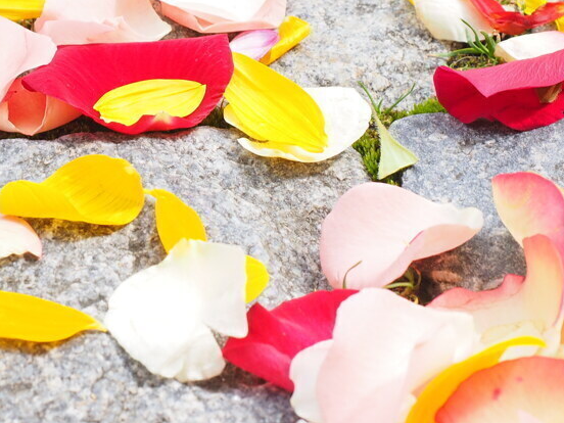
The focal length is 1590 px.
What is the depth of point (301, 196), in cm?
43.0
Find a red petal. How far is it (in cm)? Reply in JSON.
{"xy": [136, 65], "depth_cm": 43.5}
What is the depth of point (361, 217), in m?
0.40
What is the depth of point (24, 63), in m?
0.43
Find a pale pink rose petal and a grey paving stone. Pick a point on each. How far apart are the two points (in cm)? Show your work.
Pale pink rose petal: at (388, 233), depth: about 40.2 cm
Grey paving stone: at (83, 268), depth: about 40.6 cm
Difference in the image plane: about 7.8 cm
Depth difference = 40.6 - 40.2 = 0.4 cm
Straight-line distance = sqrt(difference in the image plane^2 + depth difference^2) = sqrt(7.8^2 + 0.4^2) = 7.8 cm
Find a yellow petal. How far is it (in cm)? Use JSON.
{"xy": [7, 317], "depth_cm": 39.0}
